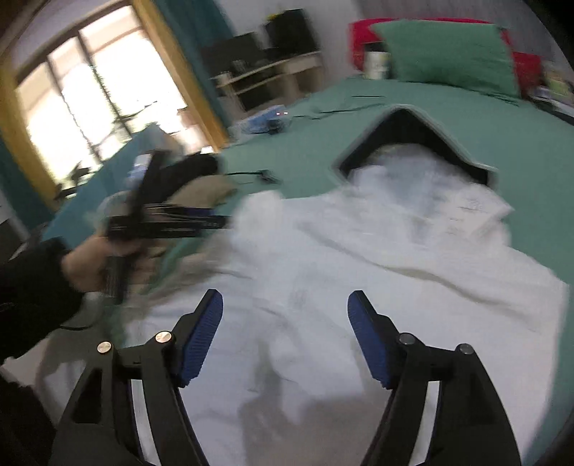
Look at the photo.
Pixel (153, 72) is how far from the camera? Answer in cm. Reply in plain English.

The depth of pixel (153, 72) is 204.5 cm.

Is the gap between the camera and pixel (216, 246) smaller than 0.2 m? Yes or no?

no

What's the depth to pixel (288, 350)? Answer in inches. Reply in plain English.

Looking through the camera, pixel (288, 350) is about 7.7 in away.

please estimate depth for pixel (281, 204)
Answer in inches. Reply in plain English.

The distance from the camera to pixel (281, 204) is 13.4 in.

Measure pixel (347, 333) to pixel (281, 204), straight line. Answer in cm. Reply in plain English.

Straight-line distance, pixel (347, 333) to pixel (281, 204): 21.8 cm.

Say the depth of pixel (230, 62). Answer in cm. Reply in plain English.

The camera sees pixel (230, 62) at a depth of 131.9 cm.

